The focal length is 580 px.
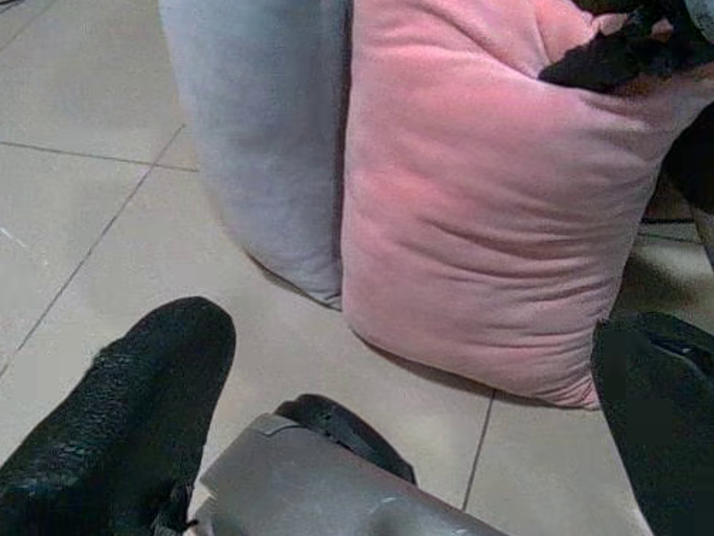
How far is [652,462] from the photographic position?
3.33 inches

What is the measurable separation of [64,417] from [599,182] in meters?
0.379

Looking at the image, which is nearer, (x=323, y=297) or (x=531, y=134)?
(x=531, y=134)

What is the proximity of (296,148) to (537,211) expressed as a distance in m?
0.232

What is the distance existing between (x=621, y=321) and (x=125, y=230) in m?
0.838

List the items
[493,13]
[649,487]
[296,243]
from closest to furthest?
1. [649,487]
2. [493,13]
3. [296,243]

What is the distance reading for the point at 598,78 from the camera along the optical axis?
34.3 cm

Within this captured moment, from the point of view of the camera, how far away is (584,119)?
0.359 metres

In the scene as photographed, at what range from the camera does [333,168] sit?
551 millimetres

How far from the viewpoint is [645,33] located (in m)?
0.312

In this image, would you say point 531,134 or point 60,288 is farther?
point 60,288

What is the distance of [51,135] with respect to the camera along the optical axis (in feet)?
3.285

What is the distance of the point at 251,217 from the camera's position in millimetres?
622

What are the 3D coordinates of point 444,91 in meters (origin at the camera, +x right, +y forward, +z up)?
(0.061, 0.403, 0.122)

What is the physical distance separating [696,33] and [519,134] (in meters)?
0.113

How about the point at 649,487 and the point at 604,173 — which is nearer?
the point at 649,487

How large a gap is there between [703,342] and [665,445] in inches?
0.61

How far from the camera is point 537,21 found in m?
0.360

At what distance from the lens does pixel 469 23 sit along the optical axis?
1.246 ft

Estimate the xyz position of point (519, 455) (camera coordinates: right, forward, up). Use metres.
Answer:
(0.160, 0.562, -0.184)

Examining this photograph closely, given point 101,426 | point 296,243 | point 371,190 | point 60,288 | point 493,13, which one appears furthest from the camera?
point 60,288

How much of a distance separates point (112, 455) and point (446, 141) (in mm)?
382

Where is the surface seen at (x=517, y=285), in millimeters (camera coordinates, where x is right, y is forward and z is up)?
(128, 459, -14)
